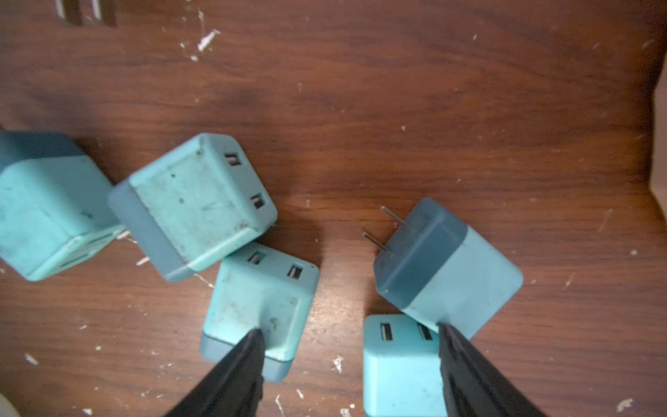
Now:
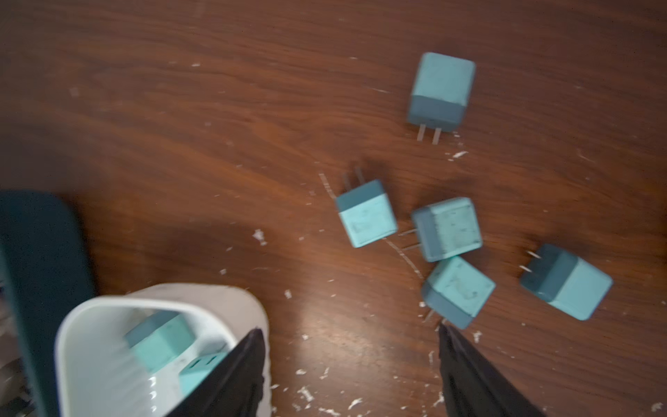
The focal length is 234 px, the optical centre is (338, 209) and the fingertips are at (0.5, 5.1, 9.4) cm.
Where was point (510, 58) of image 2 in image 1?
out of view
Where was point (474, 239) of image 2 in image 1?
[238, 222]
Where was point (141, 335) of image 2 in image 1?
out of view
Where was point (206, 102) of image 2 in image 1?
out of view
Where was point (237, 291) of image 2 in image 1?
out of view
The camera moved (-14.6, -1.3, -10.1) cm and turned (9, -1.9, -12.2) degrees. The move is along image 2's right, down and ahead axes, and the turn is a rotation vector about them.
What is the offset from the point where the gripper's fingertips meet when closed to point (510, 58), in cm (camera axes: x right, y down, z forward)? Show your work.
In image 1: out of view, so can't triangulate
Depth: about 19.7 cm
Right of the camera: about 14.5 cm
Down from the camera: about -11.9 cm
From the fingertips = (right, down, depth) - fingertips = (14.5, -11.9, 19.7) - (0.5, 5.1, 9.4) = (14.0, -17.0, 10.3) cm
If I closed now, would that point be between the fingertips? no
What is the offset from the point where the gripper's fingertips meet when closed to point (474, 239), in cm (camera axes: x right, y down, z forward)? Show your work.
In image 1: (238, 222)
Lens distortion: small
Without the rotation = (238, 222) rotated by (-9, 1.9, 12.2) degrees = (241, 238)
Shift in x = 241 - 474 = -233 px
Pixels from centre = 241 - 338 = -97 px
Depth = (focal length * move right - pixels from centre * move ahead) / shift = (234 * (-14.6) - (-97) * (-10.1)) / (-233) = (-3416.4 - 979.7) / (-233) = -4396.1 / (-233) = 18.9 cm
Right of the camera = (x - centre x) * depth / focal length = (474 - 338) * 18.9 / 234 = 11.0 cm
Down from the camera = (y - centre y) * depth / focal length = (239 - 209) * 18.9 / 234 = 2.4 cm
From the fingertips = (right, down, depth) - fingertips = (11.0, 2.4, 18.9) - (0.5, 5.1, 9.4) = (10.5, -2.7, 9.5) cm
If I closed now, would that point be between the fingertips? no
